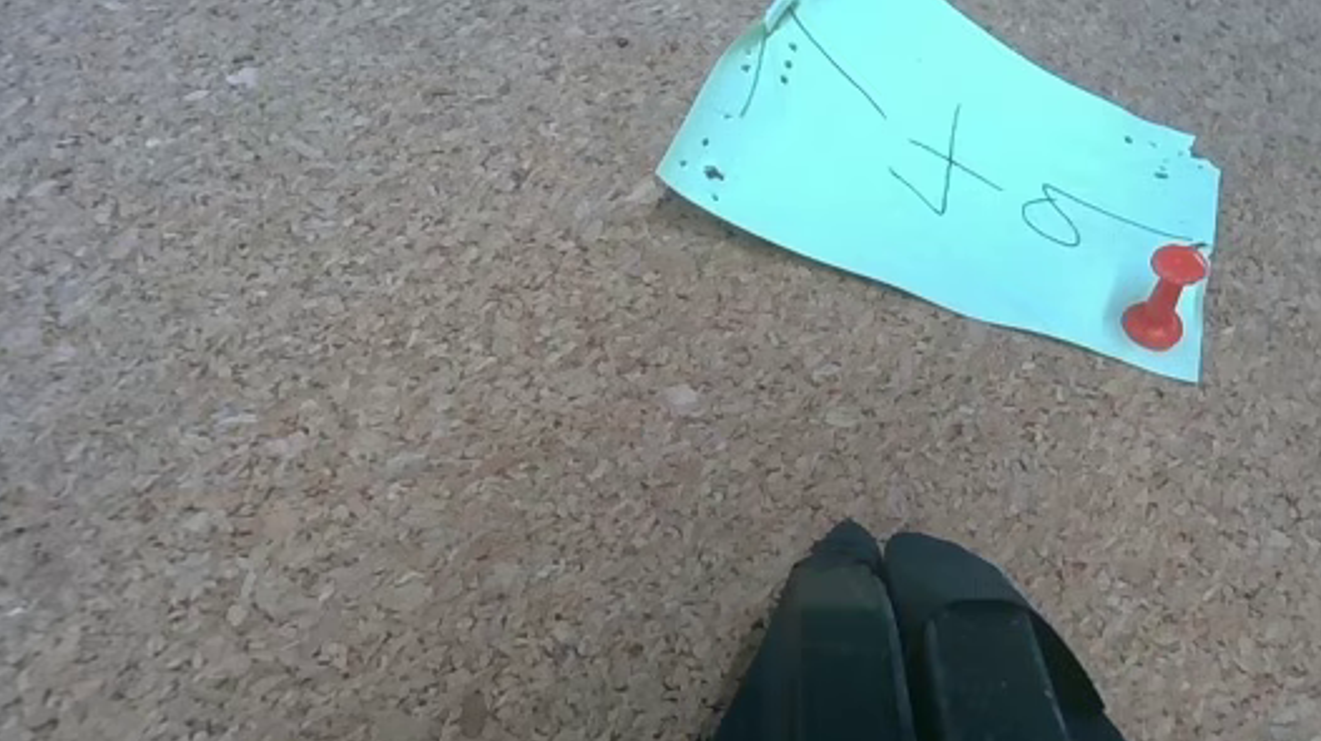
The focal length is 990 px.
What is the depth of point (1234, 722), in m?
0.102
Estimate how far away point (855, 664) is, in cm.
7.2
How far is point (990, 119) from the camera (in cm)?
15.0
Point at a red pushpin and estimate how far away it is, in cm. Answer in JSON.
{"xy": [1164, 295], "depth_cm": 12.7}
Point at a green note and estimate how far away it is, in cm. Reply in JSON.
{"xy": [938, 179], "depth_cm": 14.3}
